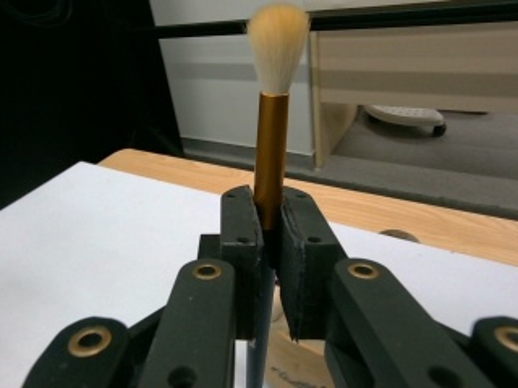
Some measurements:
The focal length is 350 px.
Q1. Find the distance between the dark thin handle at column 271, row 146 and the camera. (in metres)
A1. 0.092 m

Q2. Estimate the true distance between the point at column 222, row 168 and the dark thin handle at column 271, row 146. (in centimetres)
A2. 49.7 cm

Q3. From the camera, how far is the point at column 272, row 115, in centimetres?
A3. 8.9 cm

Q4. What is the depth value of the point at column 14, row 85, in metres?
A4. 1.139 m

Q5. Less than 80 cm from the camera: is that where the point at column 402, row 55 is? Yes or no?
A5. no

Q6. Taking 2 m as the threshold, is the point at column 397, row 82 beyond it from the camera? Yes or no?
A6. no

